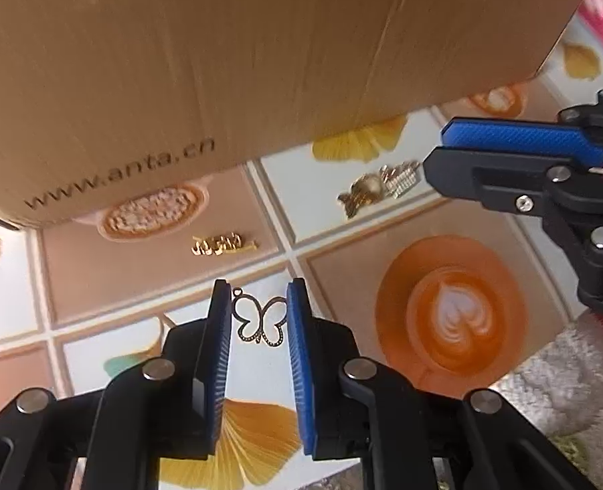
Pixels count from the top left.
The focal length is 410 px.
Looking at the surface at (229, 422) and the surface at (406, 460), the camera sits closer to the surface at (406, 460).
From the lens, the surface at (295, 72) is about 127 mm away.
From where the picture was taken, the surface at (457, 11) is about 127 mm away.
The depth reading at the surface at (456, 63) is 162 mm.
